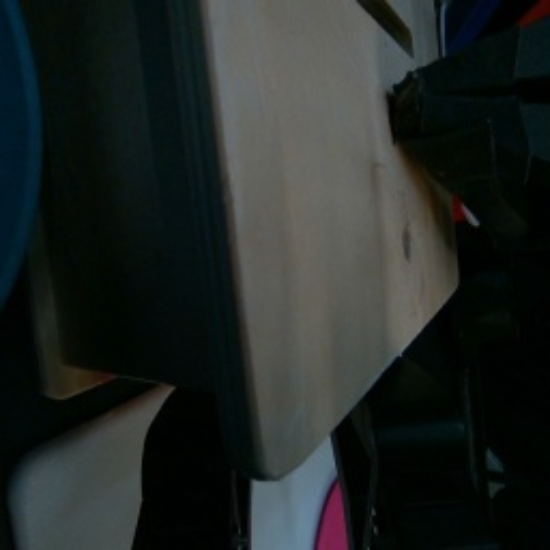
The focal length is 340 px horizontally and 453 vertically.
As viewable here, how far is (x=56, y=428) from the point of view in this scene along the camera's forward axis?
12.7cm
